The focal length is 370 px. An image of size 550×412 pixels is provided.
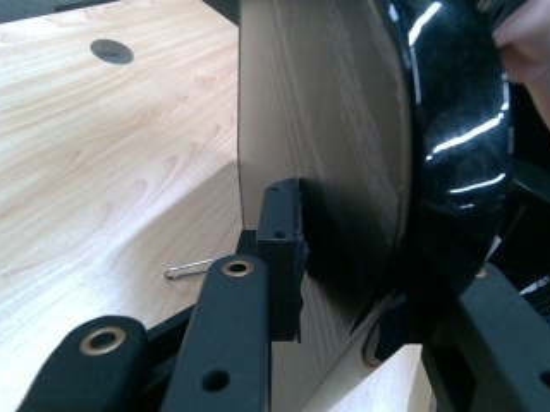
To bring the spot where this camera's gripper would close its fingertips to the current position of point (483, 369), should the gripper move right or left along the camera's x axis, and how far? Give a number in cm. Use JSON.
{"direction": "right", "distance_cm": 1.7}

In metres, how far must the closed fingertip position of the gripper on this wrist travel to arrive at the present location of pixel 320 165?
0.018

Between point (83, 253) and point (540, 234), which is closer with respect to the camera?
point (83, 253)

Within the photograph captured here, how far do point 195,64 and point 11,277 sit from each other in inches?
14.16

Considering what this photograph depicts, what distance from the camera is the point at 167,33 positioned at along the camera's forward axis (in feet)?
1.789

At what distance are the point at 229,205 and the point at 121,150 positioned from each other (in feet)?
0.400

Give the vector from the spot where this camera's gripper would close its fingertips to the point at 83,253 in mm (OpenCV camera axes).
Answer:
(-168, 36, 195)

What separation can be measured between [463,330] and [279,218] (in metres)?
0.048

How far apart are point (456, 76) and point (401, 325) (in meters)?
0.049

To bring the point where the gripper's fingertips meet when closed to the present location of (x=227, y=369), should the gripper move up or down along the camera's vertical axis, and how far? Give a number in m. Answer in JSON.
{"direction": "down", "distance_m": 0.021}

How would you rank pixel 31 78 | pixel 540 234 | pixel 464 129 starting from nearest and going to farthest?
pixel 464 129 < pixel 31 78 < pixel 540 234

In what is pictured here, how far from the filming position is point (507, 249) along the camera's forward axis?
21.21 inches

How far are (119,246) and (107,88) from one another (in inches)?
8.16

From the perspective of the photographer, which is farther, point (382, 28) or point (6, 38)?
point (6, 38)

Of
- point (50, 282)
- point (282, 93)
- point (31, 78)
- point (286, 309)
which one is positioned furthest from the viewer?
point (31, 78)

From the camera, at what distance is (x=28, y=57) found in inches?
16.14

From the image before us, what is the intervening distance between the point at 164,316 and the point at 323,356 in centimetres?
23.2

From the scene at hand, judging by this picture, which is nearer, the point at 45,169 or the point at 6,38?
the point at 45,169

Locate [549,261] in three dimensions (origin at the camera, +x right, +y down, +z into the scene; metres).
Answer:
(0.389, 0.079, 0.508)

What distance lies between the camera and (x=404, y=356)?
1.202 ft

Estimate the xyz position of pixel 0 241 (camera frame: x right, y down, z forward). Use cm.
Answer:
(-20.6, 2.6, 28.8)

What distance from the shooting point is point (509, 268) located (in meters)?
0.554

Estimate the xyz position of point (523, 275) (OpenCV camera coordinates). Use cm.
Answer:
(37.8, 10.6, 54.7)

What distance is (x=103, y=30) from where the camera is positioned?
1.616 feet

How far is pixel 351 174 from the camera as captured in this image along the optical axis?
0.254 ft

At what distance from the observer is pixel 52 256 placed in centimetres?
29.5

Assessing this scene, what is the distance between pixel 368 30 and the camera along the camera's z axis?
0.064 metres
